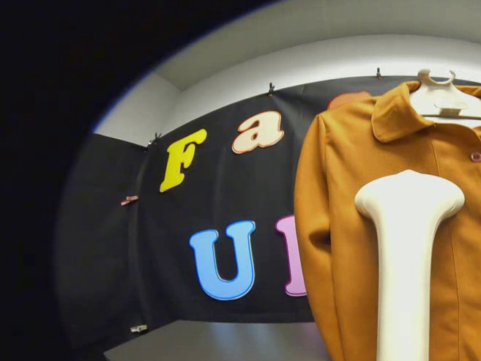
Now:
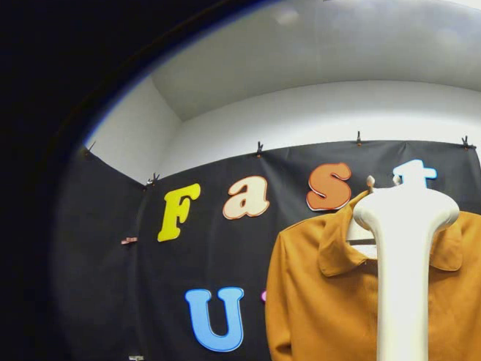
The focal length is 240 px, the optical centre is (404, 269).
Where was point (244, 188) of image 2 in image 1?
[256, 123]
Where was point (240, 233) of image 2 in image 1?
[251, 166]
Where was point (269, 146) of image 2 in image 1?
[282, 85]
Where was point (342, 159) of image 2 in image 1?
[362, 89]
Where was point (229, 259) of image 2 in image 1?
[239, 193]
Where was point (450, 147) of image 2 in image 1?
[474, 84]
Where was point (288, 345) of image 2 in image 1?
[326, 233]
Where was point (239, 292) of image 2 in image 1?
[249, 226]
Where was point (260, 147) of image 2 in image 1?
[272, 87]
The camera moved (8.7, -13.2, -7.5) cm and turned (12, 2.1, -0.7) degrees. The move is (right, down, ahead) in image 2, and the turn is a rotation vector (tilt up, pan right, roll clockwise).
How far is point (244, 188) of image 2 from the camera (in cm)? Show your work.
In image 1: (256, 123)
Lens distortion: too large to triangulate
Depth by eye: about 86.3 cm
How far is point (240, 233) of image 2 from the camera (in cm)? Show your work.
In image 1: (251, 166)
Lens distortion: too large to triangulate
Depth by eye: about 83.4 cm
